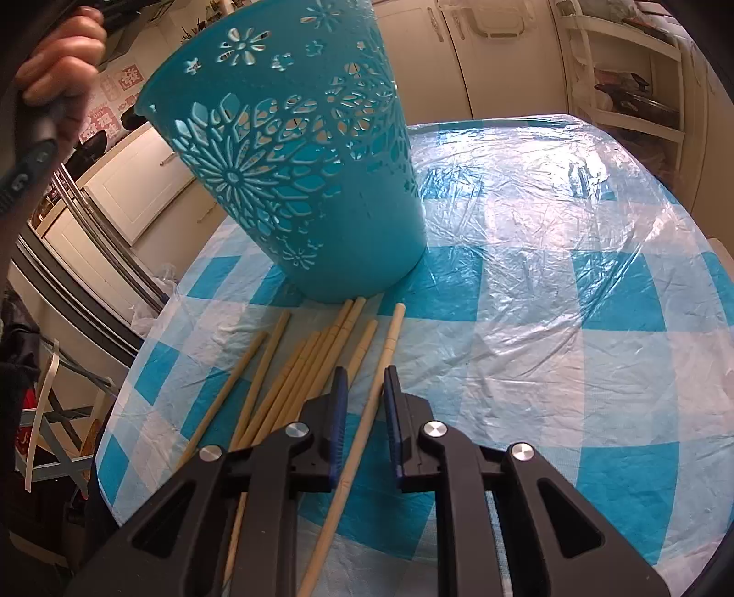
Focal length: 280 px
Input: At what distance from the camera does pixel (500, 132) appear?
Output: ~24.1 cm.
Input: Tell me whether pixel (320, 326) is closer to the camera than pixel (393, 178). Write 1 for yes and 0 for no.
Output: 0
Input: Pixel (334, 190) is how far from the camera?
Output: ~11.1 cm.
